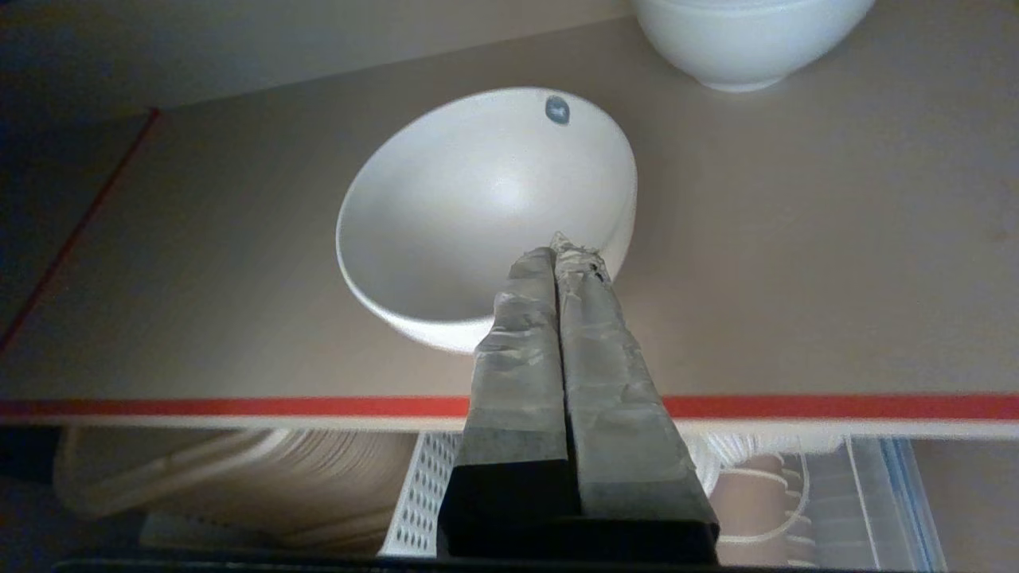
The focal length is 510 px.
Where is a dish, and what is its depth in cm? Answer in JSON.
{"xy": [468, 208], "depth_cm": 24.7}
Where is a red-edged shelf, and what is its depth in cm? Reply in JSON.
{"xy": [200, 271], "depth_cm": 30.9}
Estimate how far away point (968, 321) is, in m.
0.181
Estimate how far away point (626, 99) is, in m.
0.297
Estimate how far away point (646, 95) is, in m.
0.295
